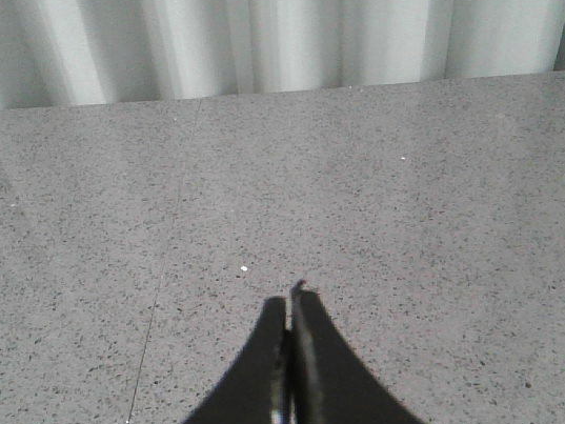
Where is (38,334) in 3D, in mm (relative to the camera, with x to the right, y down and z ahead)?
(-169, 84, 366)

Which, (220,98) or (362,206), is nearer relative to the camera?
(362,206)

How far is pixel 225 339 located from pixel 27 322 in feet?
0.474

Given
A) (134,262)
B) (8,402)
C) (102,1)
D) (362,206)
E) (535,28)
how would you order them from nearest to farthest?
(8,402) < (134,262) < (362,206) < (102,1) < (535,28)

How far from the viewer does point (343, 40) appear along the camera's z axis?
634mm

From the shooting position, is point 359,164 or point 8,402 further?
point 359,164

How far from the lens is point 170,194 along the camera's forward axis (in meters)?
0.486

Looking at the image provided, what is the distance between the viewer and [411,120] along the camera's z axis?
56.8cm

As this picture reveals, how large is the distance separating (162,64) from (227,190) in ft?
0.816

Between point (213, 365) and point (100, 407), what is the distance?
0.231 ft

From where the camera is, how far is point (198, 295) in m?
0.385

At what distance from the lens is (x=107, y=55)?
1.988 feet

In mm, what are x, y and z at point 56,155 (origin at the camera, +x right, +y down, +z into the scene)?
(-240, -61, 552)

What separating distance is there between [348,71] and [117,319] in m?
0.435

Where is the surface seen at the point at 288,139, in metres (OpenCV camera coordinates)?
(0.007, -0.078, 0.550)

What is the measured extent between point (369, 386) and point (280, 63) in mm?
592

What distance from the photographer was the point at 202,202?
1.551ft

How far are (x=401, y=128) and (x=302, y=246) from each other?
0.694ft

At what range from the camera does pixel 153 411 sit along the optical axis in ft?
1.037

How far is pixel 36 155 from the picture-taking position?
0.554 m

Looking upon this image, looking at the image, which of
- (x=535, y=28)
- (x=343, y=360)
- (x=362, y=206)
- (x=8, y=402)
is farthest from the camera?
(x=535, y=28)

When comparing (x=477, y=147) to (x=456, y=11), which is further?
(x=456, y=11)

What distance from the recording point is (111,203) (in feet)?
1.572
